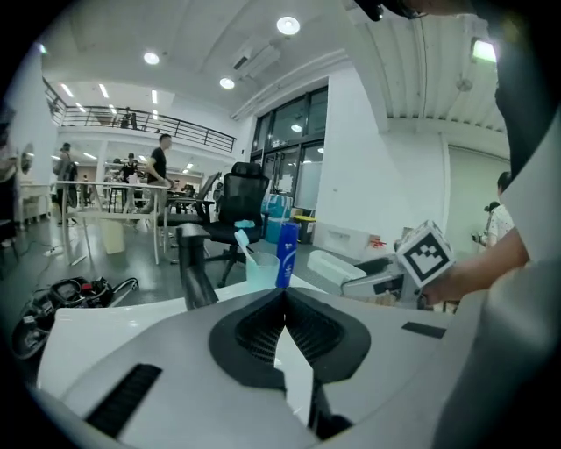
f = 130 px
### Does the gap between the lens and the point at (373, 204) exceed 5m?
No.

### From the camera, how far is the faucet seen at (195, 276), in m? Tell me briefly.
It's about 0.14m away.

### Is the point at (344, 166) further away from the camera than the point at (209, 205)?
Yes.

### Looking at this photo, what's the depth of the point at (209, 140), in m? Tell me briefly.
Roughly 4.41m from the viewpoint.

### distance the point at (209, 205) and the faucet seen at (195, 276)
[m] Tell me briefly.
I'd say 1.16m.

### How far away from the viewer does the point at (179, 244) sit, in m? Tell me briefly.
Close to 0.16m.

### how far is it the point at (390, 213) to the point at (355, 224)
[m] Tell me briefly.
It comes to 0.63m.

